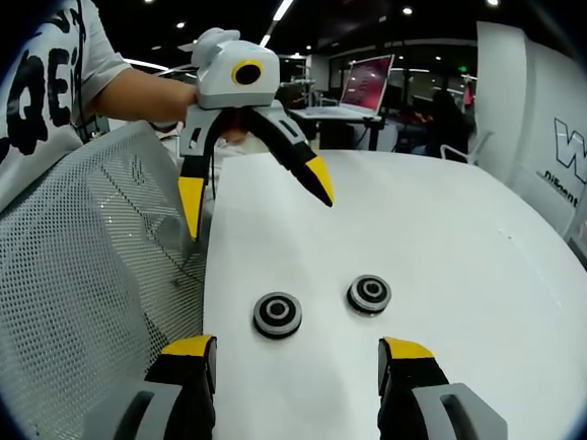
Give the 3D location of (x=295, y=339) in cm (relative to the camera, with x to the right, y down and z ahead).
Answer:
(0.1, 10.3, 16.5)

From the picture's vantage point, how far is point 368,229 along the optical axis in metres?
0.299

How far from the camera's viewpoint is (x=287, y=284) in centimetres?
21.6

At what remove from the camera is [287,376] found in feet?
0.448

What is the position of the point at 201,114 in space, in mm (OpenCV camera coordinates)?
(-89, -104, 177)

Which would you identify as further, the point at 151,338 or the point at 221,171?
the point at 221,171

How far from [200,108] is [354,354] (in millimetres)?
267

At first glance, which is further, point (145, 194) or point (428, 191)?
point (428, 191)

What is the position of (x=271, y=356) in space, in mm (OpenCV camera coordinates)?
(-19, 112, 151)

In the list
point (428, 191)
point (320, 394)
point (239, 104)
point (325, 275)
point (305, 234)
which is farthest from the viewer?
point (428, 191)

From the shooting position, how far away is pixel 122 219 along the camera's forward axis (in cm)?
16.3

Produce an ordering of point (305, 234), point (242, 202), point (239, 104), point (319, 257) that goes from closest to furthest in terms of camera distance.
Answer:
1. point (239, 104)
2. point (319, 257)
3. point (305, 234)
4. point (242, 202)

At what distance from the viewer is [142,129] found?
0.692ft

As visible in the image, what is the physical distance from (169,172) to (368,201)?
0.328 m

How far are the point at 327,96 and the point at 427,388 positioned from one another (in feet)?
17.184

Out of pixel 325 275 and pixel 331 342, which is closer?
pixel 331 342

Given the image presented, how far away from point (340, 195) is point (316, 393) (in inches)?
12.67

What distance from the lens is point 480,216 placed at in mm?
359

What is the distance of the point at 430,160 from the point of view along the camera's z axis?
684 millimetres

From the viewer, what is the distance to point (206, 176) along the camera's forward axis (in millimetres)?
173

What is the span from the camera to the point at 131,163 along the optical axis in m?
0.190

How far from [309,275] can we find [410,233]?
0.179 meters

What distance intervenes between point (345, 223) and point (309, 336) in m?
0.182
